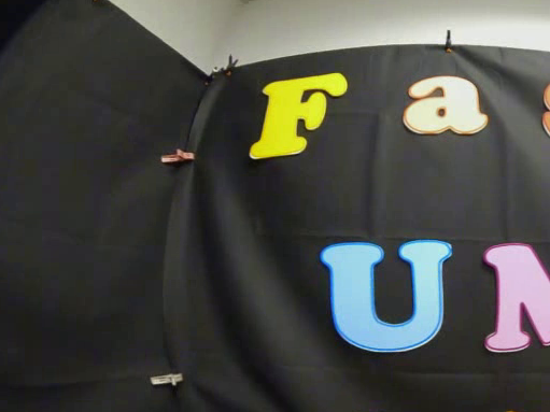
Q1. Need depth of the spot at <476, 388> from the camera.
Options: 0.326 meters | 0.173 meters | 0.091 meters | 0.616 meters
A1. 0.616 meters

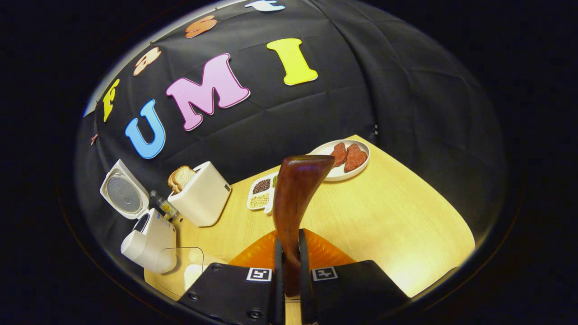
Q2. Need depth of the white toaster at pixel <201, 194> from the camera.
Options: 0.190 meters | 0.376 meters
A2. 0.376 meters

